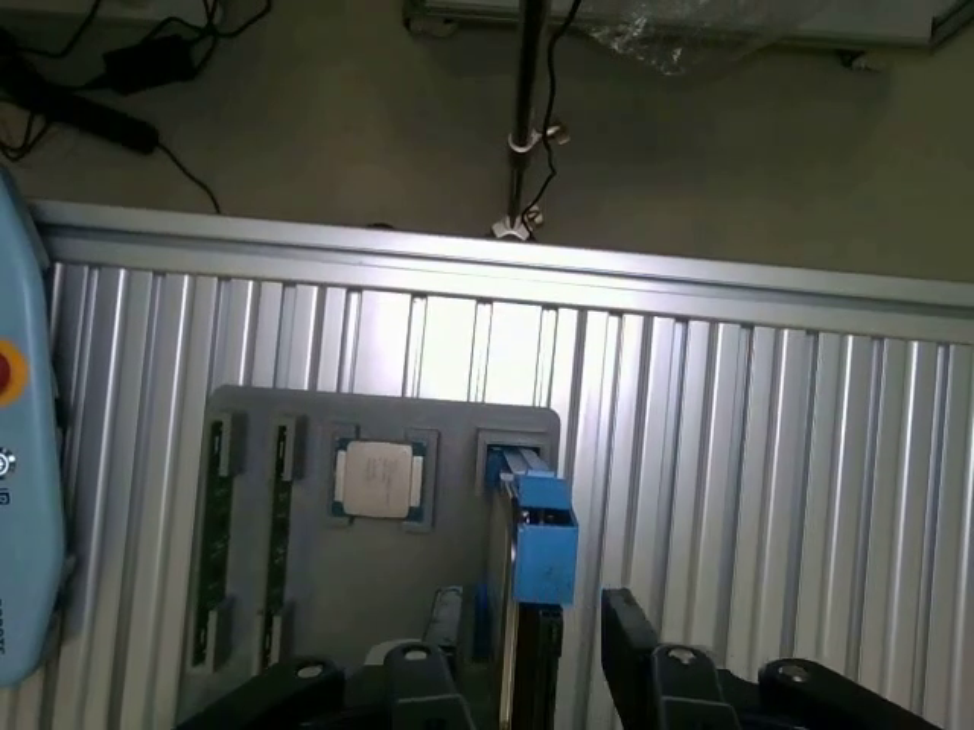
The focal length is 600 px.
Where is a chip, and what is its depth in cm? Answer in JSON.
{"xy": [376, 478], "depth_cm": 33.4}
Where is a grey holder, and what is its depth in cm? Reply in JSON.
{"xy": [305, 420], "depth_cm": 34.9}
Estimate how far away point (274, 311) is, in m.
0.359
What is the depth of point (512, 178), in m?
0.630
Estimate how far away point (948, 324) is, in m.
0.362
